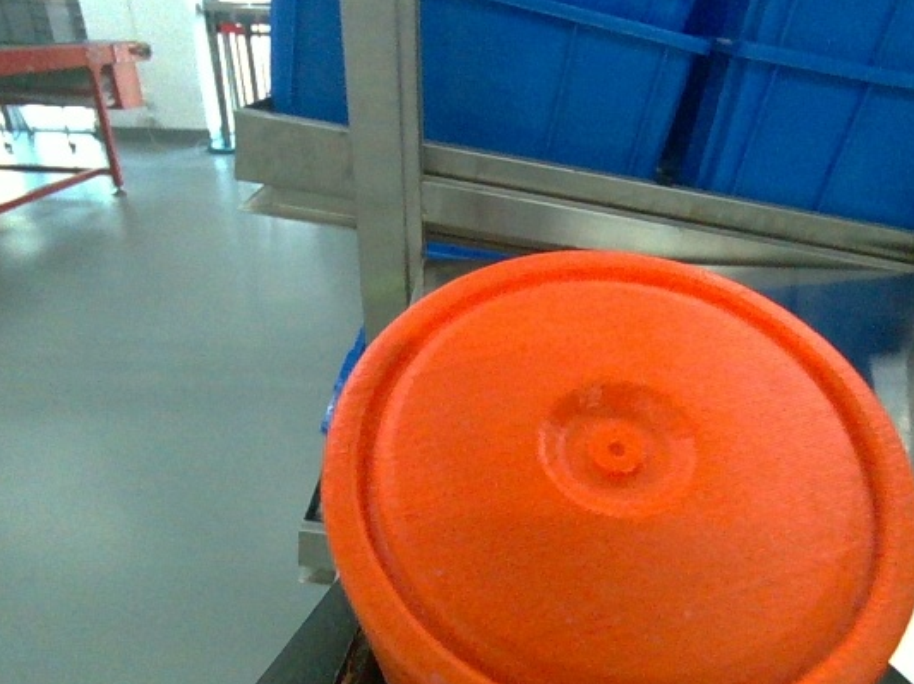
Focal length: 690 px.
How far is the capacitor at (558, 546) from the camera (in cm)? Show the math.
Real span ≈ 5.3 cm
Endpoints: (366, 635), (876, 399)
Span in pixels = √((876 − 366)² + (635 − 399)²) = 562 px
Depth = focal length × real span ÷ span in pixels = 690 × 5.3 ÷ 562 = 6.5 cm
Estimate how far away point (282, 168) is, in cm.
69.8
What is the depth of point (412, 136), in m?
0.64
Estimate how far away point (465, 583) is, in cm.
6.1
